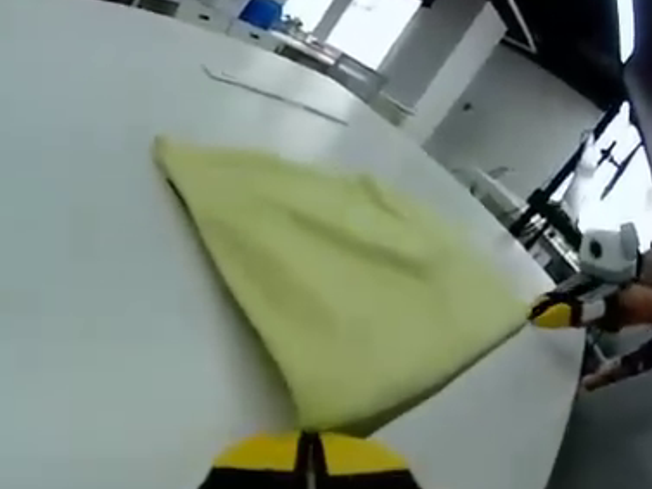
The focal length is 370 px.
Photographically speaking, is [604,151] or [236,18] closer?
[604,151]

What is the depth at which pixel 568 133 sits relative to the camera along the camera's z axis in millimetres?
4042

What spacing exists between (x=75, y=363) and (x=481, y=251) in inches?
20.80

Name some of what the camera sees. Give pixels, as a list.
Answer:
- thin line marking [272, 95]

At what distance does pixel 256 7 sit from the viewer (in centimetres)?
226.5

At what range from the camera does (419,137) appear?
183.95 inches

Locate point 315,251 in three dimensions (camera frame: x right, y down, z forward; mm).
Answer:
(-6, 4, 223)

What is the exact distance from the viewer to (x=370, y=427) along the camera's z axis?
14.5cm

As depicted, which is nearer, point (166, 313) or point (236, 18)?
point (166, 313)

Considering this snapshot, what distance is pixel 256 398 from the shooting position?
0.129m

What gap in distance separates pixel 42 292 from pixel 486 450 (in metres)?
0.242

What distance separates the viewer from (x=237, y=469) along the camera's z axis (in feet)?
0.273

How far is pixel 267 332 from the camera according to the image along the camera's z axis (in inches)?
6.00

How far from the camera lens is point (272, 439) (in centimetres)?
10.5

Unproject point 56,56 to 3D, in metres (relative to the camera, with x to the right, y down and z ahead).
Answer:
(-0.285, -0.215, 0.274)

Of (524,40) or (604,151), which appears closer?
(604,151)

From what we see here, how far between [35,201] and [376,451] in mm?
183

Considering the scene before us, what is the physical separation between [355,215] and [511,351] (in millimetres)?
196
